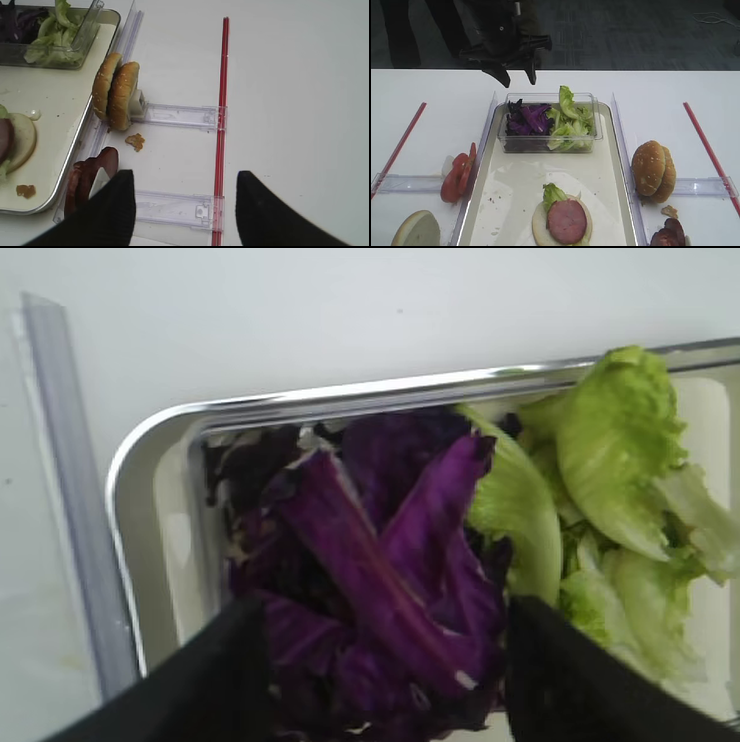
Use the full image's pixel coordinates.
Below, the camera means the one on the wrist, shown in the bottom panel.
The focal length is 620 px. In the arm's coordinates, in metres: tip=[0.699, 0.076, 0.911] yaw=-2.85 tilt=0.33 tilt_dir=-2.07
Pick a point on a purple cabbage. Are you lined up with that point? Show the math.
Purple cabbage: at (383, 541)
Spot straight below the gripper: (328, 555)
Gap right in the image ~ 0.019 m
Gap up in the image ~ 0.003 m
Image right, in the arm's axes = (cos(yaw), sin(yaw)) = (cos(-2.85), sin(-2.85)) = (-0.958, -0.287)
Image up, in the arm's axes = (-sin(yaw), cos(yaw)) = (0.287, -0.958)
Move = gap right * image right + gap up * image up = 0.019 * (-0.958, -0.287) + 0.003 * (0.287, -0.958) = (-0.017, -0.008) m
Goal = tip + move = (0.699, 0.076) + (-0.017, -0.008) = (0.682, 0.068) m
Distance to move = sqrt((-0.017)**2 + (-0.008)**2) = 0.019 m
Lined up (within 0.02 m)? 0.019 < 0.02, so yes
